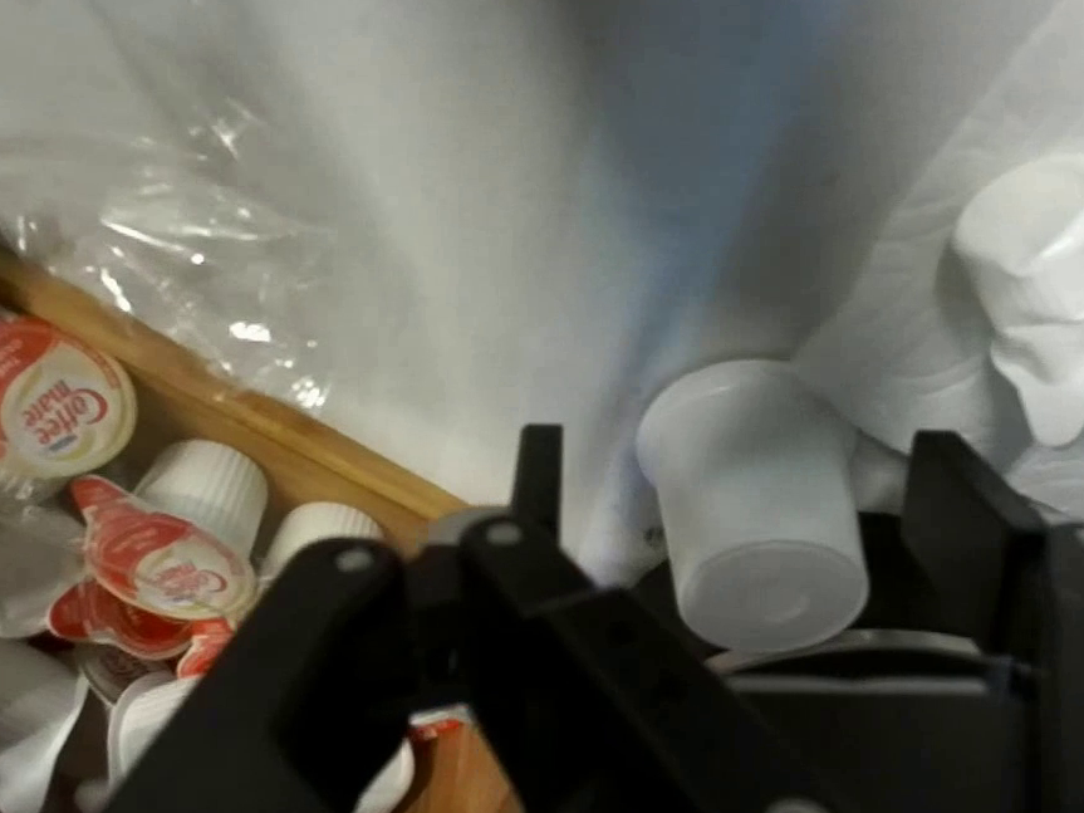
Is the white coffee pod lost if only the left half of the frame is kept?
yes
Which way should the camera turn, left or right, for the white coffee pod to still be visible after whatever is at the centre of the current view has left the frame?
right
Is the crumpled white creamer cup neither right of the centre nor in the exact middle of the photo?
no
